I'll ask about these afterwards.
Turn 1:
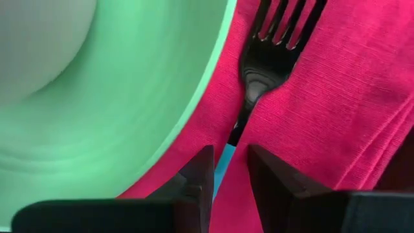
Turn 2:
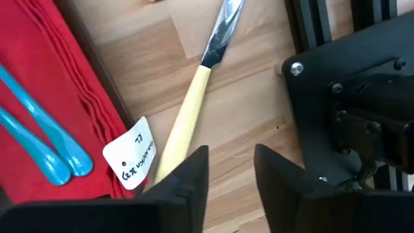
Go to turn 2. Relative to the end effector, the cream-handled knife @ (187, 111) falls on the left.
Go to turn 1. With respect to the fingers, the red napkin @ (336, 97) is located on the right.
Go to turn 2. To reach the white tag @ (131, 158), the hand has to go left.
